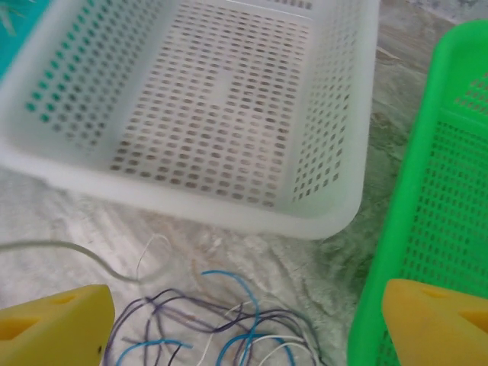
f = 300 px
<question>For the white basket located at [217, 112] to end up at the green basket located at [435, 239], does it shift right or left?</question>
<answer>right</answer>
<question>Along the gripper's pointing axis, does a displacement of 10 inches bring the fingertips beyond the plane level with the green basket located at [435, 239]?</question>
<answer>yes</answer>
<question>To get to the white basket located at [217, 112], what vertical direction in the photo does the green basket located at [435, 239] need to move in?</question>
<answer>up</answer>
